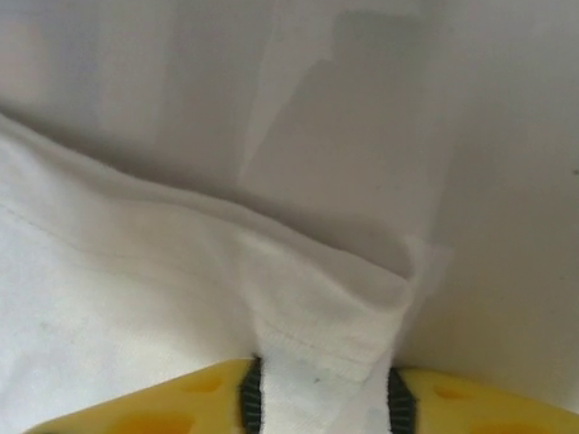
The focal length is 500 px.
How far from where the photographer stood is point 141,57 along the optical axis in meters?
0.07

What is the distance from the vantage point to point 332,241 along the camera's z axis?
0.07 meters

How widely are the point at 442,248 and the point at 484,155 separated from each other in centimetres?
1.5

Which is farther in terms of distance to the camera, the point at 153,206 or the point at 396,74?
the point at 153,206

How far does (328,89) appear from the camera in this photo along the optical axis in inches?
2.50

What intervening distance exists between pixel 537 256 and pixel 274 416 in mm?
62

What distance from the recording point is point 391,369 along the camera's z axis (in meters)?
0.09

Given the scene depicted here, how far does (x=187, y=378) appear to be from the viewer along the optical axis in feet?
0.27

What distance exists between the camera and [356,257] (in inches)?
2.95

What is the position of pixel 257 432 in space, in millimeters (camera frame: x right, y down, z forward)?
(-5, 38, 89)

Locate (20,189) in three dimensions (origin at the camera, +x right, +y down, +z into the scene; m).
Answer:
(-0.046, -0.005, 0.089)

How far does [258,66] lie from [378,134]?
0.02m

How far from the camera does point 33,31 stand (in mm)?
73

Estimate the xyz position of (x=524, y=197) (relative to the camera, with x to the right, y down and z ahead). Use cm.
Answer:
(3.0, -0.2, 6.2)

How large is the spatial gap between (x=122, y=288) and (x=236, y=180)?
3.5 cm

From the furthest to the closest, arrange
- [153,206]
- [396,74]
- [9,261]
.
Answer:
[9,261] → [153,206] → [396,74]

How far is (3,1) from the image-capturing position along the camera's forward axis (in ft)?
0.24

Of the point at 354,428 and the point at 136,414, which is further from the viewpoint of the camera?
the point at 354,428

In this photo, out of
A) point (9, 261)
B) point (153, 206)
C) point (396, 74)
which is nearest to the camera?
point (396, 74)

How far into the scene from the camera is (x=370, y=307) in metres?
0.08

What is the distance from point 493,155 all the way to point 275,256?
0.116ft

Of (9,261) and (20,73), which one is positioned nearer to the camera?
(20,73)

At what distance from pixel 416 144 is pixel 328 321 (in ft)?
0.11
